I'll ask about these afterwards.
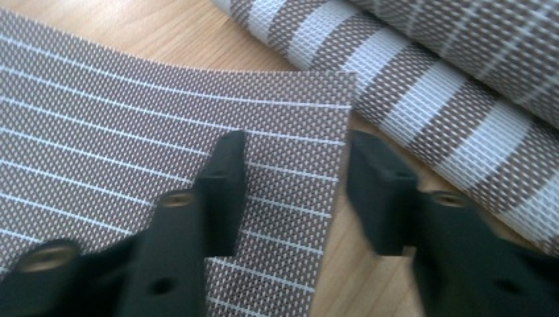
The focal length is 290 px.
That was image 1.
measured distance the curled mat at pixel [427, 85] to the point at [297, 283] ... 0.081 m
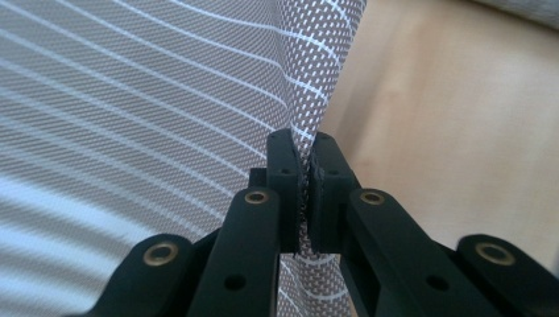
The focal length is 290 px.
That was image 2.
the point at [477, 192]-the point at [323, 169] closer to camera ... The point at [323, 169]
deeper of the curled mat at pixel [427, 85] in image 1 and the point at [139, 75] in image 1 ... The point at [139, 75] in image 1
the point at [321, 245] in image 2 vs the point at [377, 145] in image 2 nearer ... The point at [321, 245] in image 2
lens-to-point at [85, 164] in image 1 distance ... 0.111 m
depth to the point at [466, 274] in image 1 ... 0.050 m
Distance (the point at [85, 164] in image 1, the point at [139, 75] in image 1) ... 0.043 m
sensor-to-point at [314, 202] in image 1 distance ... 0.096 m
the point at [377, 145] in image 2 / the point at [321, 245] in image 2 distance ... 0.084 m
